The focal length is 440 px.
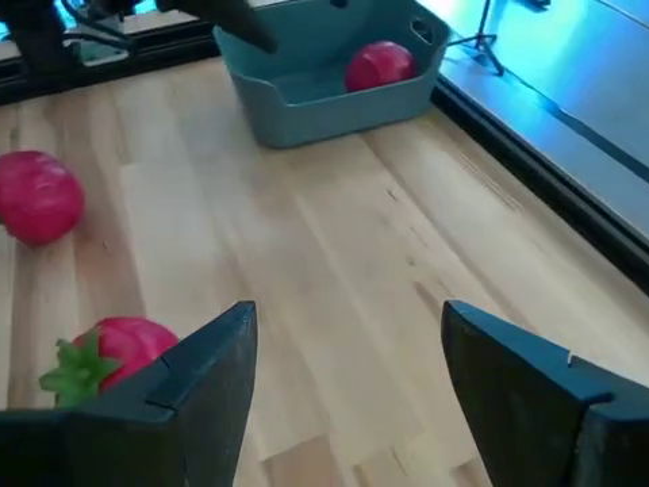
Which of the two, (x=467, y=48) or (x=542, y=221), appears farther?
(x=467, y=48)

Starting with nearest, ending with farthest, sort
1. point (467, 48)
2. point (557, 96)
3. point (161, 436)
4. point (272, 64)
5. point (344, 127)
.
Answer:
point (161, 436) < point (344, 127) < point (272, 64) < point (557, 96) < point (467, 48)

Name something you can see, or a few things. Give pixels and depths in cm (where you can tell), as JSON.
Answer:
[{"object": "green-topped tomato", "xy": [114, 353], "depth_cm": 20.8}, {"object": "blue-grey basket", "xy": [329, 88]}]

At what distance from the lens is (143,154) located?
41.5 centimetres

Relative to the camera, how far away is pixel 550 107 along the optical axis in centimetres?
203.7

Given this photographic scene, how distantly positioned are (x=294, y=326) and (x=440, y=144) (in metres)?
0.233

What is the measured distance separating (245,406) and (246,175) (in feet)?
1.051

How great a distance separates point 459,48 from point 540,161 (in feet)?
7.843

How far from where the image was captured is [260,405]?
0.255 metres

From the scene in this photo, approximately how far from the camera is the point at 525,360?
0.073 m

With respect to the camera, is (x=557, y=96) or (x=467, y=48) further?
(x=467, y=48)

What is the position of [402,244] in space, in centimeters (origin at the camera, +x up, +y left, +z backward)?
(-0.1, -5.9, -33.4)

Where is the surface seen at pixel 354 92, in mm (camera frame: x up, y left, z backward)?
(145, -29, -423)

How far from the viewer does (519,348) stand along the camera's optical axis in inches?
3.07

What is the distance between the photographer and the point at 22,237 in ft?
1.046

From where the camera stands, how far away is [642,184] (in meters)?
1.665

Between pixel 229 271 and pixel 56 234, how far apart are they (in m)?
0.139

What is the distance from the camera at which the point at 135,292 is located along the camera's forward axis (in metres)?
0.309
